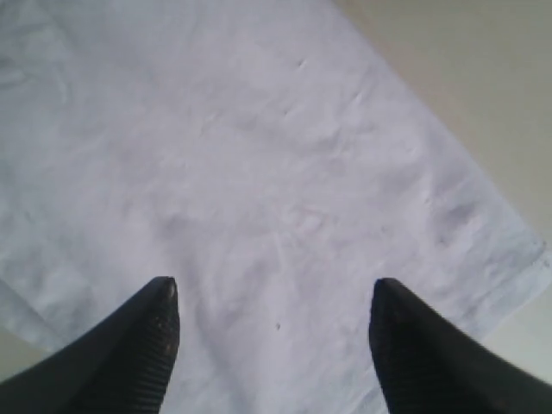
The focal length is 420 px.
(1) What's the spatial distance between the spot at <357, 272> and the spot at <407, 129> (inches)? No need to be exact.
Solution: Somewhere around 3 in.
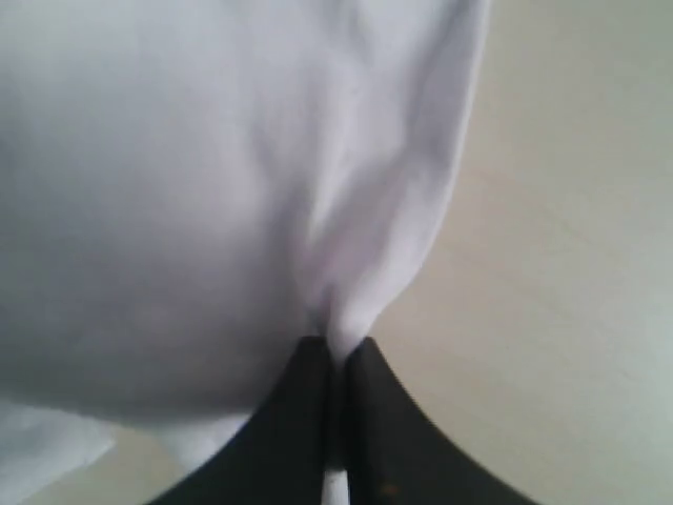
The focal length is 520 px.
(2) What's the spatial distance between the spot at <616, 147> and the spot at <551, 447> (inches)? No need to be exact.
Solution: Somewhere around 3 in.
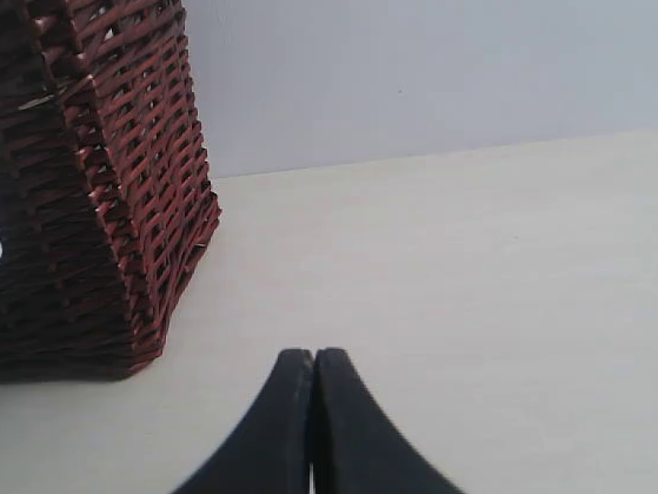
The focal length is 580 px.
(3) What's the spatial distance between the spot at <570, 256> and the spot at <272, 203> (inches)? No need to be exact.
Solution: Somewhere around 12 in.
